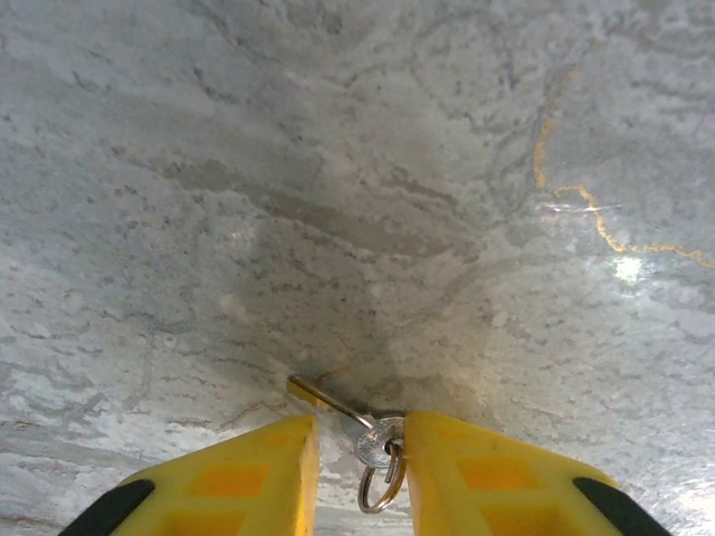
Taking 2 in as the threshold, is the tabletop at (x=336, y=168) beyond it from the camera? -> yes
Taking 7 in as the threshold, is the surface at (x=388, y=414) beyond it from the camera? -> no
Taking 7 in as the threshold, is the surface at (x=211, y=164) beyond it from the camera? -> no
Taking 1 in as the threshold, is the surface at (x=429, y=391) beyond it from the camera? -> yes
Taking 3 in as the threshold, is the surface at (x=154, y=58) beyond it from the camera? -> no
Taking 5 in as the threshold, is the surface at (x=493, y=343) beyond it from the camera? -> no
